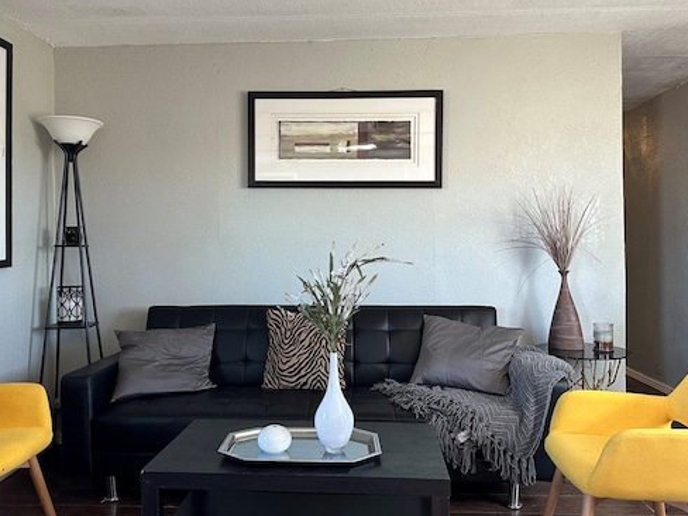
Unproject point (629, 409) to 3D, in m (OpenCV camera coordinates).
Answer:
(1.09, 0.58, 2.62)

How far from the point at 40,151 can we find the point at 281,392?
2006 mm

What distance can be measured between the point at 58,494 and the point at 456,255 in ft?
7.90

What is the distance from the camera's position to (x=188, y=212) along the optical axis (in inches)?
157

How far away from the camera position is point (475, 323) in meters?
3.63

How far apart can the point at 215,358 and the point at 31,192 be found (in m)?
1.43

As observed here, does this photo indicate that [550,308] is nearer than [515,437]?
No

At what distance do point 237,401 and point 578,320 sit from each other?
71.8 inches

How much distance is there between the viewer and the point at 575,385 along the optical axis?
3678mm

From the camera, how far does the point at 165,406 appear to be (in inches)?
120

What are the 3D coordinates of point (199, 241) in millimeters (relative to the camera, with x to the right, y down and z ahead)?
(-860, -97, 3981)

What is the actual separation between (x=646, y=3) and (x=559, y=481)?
2.34 metres

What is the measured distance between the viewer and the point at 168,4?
10.9ft

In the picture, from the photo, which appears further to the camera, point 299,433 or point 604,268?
point 604,268

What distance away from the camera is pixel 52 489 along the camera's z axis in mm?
3201

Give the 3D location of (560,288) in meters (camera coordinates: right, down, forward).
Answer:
(1.20, 0.17, 3.79)

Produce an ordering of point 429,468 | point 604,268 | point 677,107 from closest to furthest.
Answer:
point 429,468, point 604,268, point 677,107

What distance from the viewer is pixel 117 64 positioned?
3.99 metres

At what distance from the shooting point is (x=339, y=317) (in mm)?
2329

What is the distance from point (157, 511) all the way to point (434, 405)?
137 centimetres

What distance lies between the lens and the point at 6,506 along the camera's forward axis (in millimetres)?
3013

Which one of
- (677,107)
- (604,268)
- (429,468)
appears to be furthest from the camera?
(677,107)

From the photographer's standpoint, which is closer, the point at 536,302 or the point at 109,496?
the point at 109,496
